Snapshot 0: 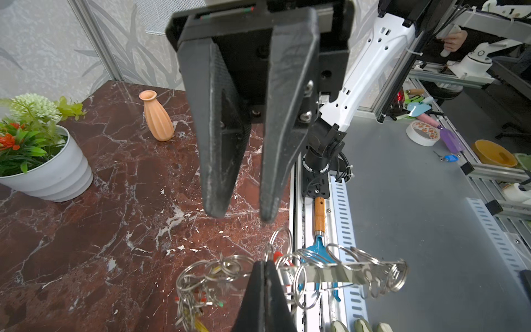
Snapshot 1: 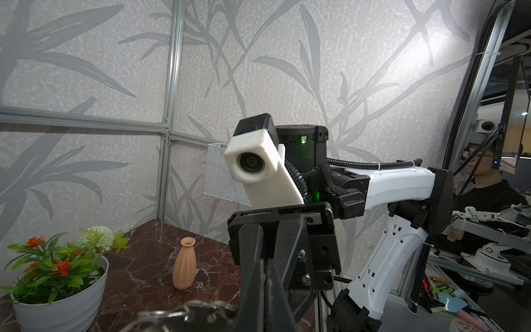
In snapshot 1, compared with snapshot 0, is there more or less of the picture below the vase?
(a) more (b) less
(b) less
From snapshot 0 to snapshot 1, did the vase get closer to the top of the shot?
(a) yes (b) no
(b) no
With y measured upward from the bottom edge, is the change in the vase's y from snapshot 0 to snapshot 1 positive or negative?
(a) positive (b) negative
(b) negative
